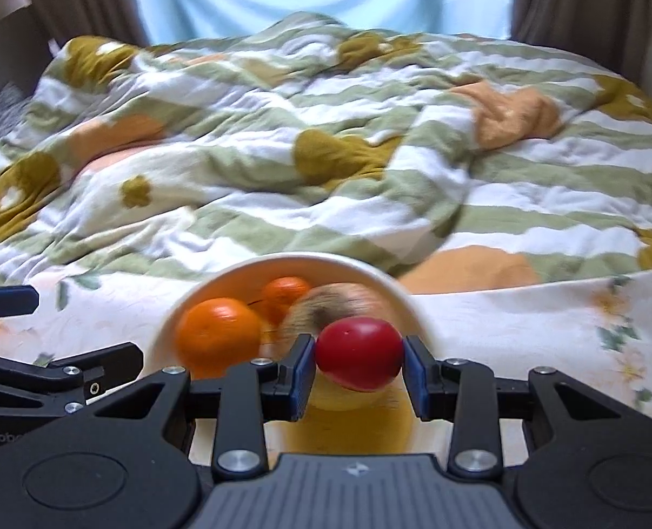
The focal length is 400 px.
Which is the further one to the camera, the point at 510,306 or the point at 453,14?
the point at 453,14

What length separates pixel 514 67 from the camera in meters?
0.807

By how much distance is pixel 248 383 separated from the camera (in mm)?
90

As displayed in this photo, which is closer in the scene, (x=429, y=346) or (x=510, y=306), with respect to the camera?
(x=429, y=346)

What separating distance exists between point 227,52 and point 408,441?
99.5cm

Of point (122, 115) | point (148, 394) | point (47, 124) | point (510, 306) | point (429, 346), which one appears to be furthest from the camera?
point (47, 124)

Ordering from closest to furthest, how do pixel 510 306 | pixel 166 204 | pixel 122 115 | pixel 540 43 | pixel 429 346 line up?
pixel 429 346, pixel 510 306, pixel 166 204, pixel 122 115, pixel 540 43

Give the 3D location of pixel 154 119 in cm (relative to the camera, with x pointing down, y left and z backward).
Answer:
(-29.8, 36.3, -75.1)

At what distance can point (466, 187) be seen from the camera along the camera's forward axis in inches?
23.79

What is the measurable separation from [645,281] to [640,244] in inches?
9.37

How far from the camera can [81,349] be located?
292mm

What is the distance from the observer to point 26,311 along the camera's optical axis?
0.671 feet

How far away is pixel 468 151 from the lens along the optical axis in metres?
0.616

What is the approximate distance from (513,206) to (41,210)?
954 millimetres

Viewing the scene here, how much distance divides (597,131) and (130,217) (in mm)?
887

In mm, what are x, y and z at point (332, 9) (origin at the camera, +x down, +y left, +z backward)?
(-845, -9, -1148)

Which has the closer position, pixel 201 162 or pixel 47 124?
pixel 201 162

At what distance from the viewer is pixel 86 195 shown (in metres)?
0.665

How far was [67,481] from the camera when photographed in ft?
0.152

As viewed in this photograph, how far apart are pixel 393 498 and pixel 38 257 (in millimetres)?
827

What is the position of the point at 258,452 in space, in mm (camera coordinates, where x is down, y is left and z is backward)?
(32, 12, -63)

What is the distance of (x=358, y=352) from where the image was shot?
128mm
